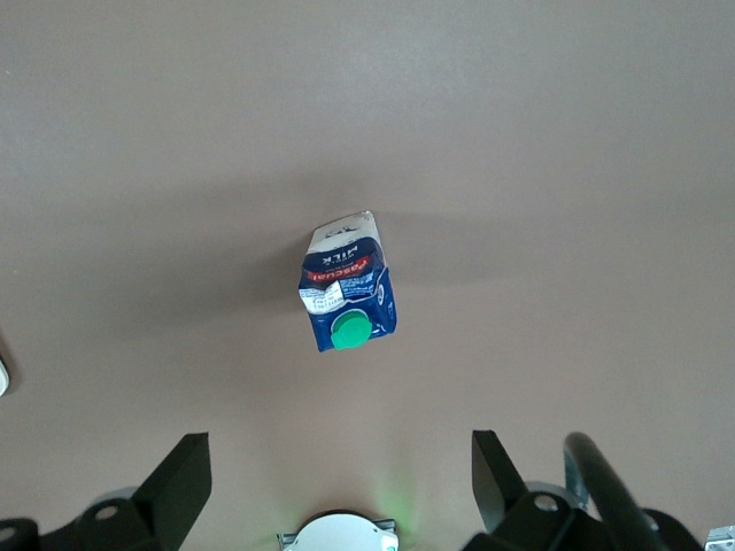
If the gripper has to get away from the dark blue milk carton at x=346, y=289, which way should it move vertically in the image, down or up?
down

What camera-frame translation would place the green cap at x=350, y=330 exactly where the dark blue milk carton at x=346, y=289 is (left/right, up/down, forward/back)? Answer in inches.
left: 0.1, up: 1.3, back: 0.3

